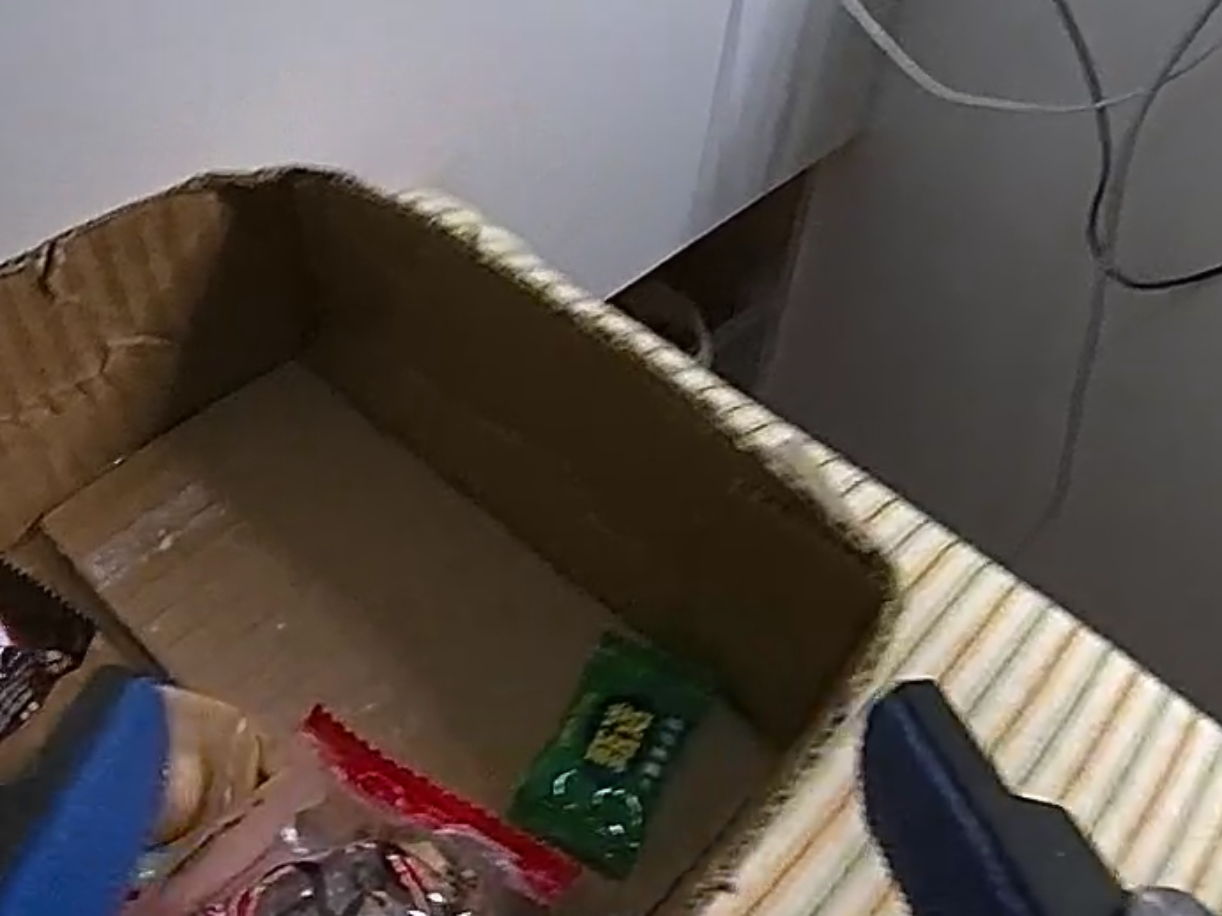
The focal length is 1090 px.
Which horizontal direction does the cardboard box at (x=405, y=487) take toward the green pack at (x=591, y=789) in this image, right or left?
right

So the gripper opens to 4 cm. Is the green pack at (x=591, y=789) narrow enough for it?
yes

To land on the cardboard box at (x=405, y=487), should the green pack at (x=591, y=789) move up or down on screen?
up

